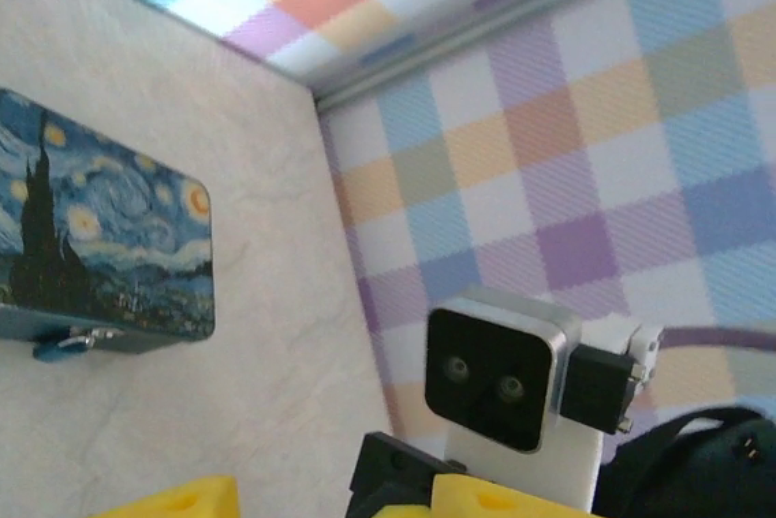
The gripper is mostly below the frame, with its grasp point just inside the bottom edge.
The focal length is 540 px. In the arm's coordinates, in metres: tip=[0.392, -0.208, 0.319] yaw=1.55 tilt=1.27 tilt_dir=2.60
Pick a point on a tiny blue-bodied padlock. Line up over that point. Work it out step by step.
Tiny blue-bodied padlock: at (55, 347)
Going straight down, the gripper lands: left of the image
Offset right in the image ≈ 0.088 m
Offset up in the image ≈ 0.131 m
Image right, in the arm's axes = (cos(yaw), sin(yaw)) = (cos(1.55), sin(1.55)) = (0.021, 1.000)
Image up, in the arm's axes = (-sin(yaw), cos(yaw)) = (-1.000, 0.021)
Move = offset right * image right + offset up * image up = 0.088 * (0.021, 1.000) + 0.131 * (-1.000, 0.021) = (-0.129, 0.091) m
Goal = tip + move = (0.392, -0.208) + (-0.129, 0.091) = (0.263, -0.117) m
Distance to move = sqrt((-0.129)^2 + 0.091^2) = 0.158 m
Lined up before moving (within 0.02 m)? 0.158 >= 0.02, so no
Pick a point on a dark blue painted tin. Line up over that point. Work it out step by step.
Dark blue painted tin: at (79, 230)
Going straight down, the gripper lands: left of the image
Offset right in the image ≈ 0.054 m
Offset up in the image ≈ 0.181 m
Image right, in the arm's axes = (cos(yaw), sin(yaw)) = (cos(1.55), sin(1.55)) = (0.021, 1.000)
Image up, in the arm's axes = (-sin(yaw), cos(yaw)) = (-1.000, 0.021)
Move = offset right * image right + offset up * image up = 0.054 * (0.021, 1.000) + 0.181 * (-1.000, 0.021) = (-0.180, 0.058) m
Goal = tip + move = (0.392, -0.208) + (-0.180, 0.058) = (0.212, -0.150) m
Distance to move = sqrt((-0.180)^2 + 0.058^2) = 0.189 m
Lined up before moving (within 0.02 m)? 0.189 >= 0.02, so no
